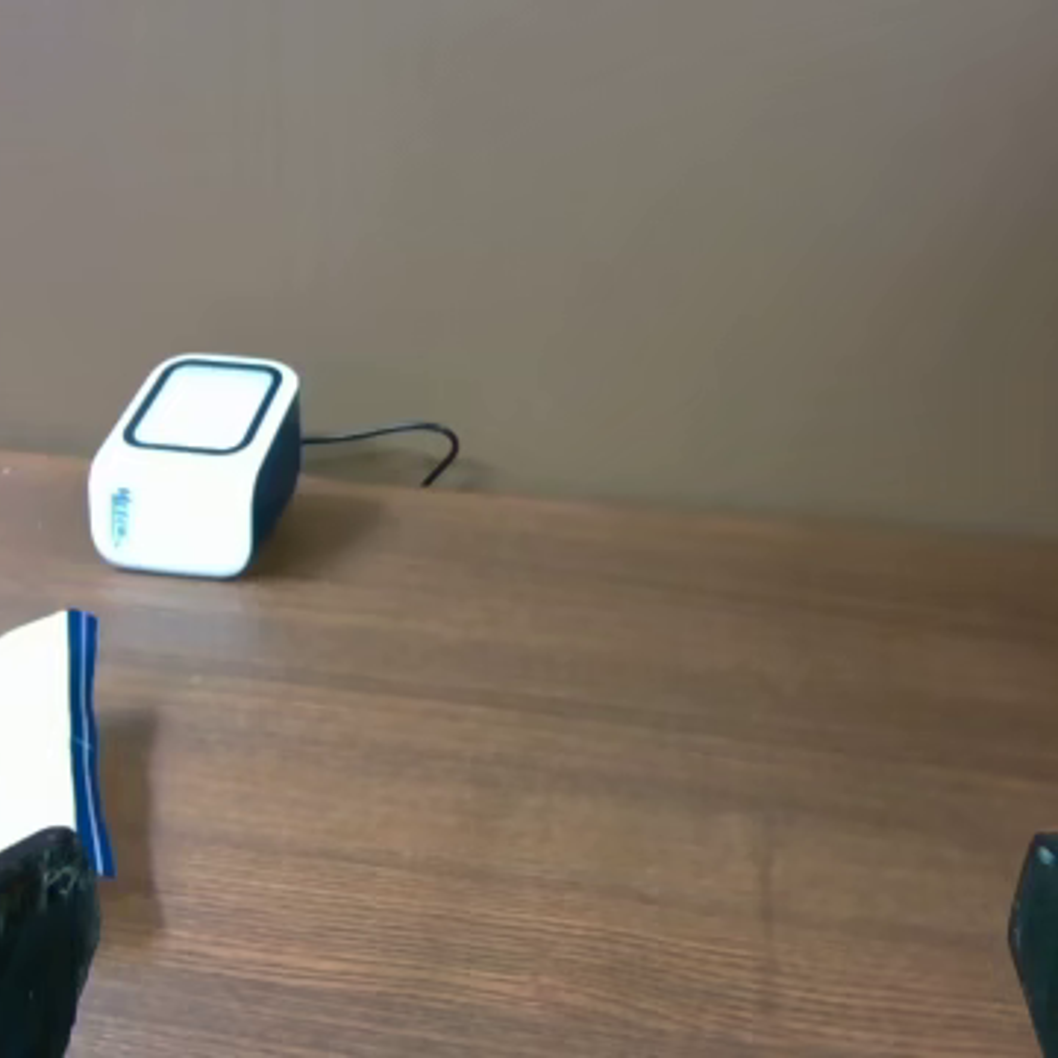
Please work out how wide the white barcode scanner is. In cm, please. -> 10.7 cm.
